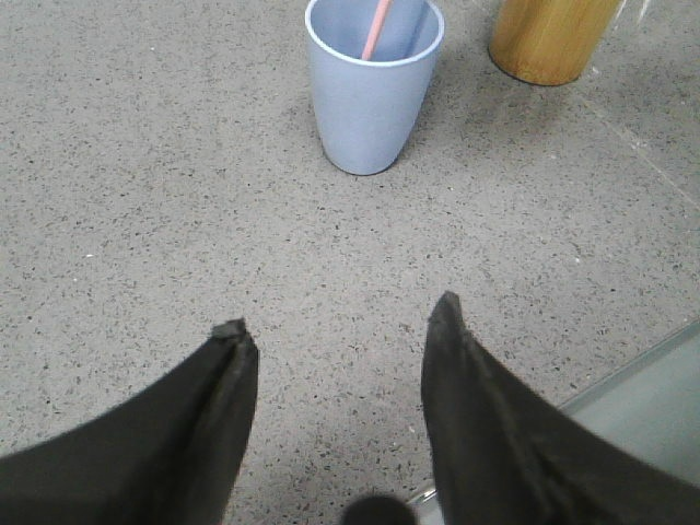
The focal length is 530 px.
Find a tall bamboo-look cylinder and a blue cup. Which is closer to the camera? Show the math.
Tall bamboo-look cylinder: pixel (545, 38), depth ≈ 40.1 cm
Blue cup: pixel (368, 103), depth ≈ 30.7 cm
Comparison: 30.7 < 40.1
Answer: blue cup
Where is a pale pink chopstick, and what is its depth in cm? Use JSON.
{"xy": [373, 43], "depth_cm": 32.9}
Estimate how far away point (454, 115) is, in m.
0.417
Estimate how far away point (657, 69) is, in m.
0.461
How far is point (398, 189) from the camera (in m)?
0.373
